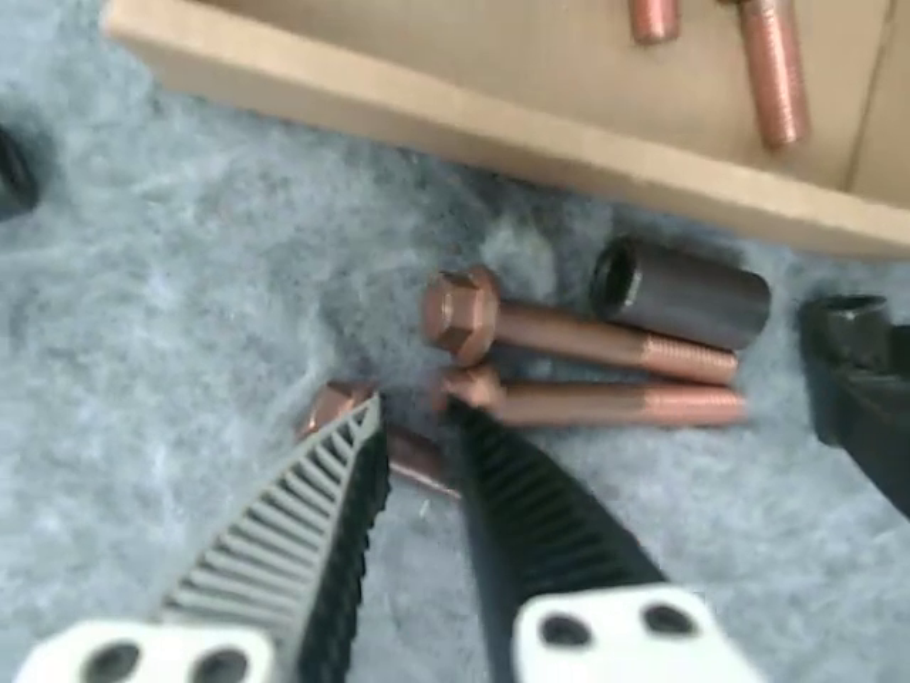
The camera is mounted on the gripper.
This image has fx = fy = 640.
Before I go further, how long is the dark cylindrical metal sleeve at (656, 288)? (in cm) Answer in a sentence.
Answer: At its longest, the dark cylindrical metal sleeve at (656, 288) measures roughly 3.5 centimeters.
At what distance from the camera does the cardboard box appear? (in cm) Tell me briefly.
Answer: The cardboard box is at a depth of 12.7 centimeters.
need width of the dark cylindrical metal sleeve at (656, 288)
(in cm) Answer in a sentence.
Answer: A gripper closing on the dark cylindrical metal sleeve at (656, 288) needs an opening of about 1.6 centimeters.
